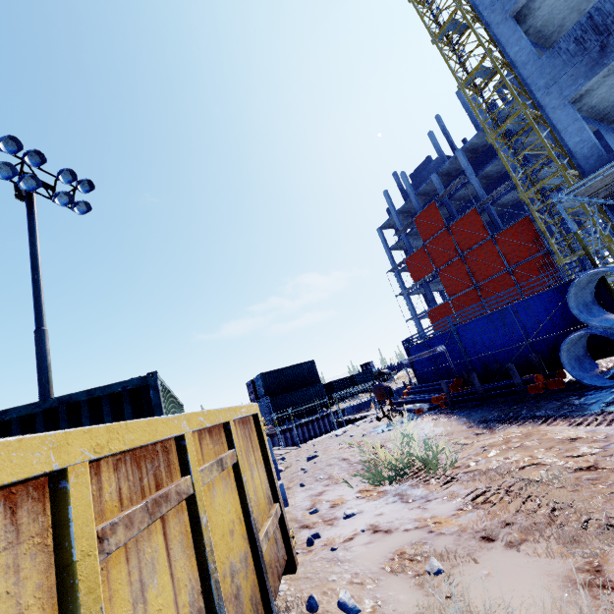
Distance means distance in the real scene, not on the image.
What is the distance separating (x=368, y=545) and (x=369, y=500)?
1.47 meters

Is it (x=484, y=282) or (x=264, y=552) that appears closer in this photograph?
(x=264, y=552)

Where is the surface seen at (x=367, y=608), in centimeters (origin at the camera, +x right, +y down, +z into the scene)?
(47, 234, 242)

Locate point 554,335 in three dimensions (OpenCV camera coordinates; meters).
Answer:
(6.45, 0.74, 8.12)

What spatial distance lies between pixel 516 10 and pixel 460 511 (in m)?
15.5

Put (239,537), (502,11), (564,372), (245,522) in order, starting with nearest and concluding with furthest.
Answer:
(239,537) < (245,522) < (564,372) < (502,11)

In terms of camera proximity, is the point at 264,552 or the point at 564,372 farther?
the point at 564,372

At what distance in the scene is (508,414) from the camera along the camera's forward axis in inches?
273

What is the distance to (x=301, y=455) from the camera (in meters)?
9.81

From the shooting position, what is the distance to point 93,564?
3.09ft

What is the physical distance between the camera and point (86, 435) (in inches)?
41.5

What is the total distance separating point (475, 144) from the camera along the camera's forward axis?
37.6m

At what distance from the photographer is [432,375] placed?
41.6 ft

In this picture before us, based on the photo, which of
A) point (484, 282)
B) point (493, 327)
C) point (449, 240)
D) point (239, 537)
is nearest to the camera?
point (239, 537)

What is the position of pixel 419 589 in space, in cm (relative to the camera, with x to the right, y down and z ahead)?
(89, 222, 244)

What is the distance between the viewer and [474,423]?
7.05 metres

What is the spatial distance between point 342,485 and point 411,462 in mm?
1331

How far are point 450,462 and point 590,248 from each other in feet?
66.5

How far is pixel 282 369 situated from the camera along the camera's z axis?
31.4m

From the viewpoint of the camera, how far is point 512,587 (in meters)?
2.27

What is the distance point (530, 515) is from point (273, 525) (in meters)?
2.41

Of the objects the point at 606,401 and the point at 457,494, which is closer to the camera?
the point at 457,494

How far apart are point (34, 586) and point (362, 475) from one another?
5.06 metres
